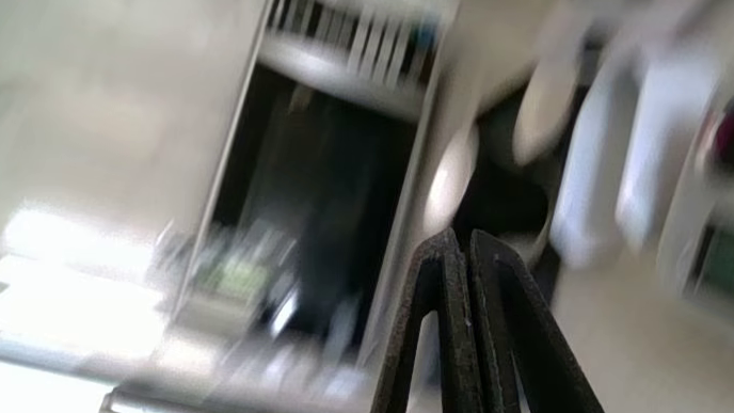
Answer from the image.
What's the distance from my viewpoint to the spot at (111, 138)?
Depth: 110.3 centimetres.

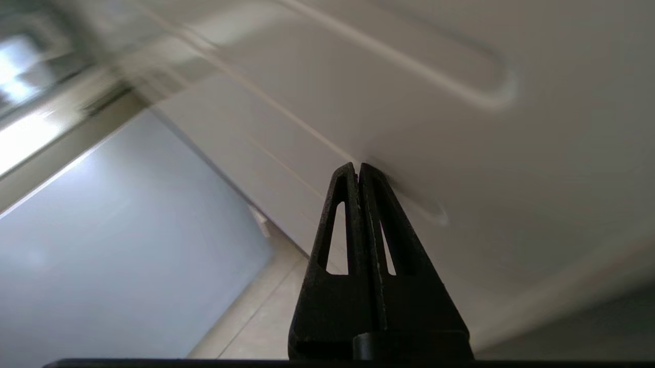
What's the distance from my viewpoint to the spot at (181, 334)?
Depth: 91.1 centimetres.

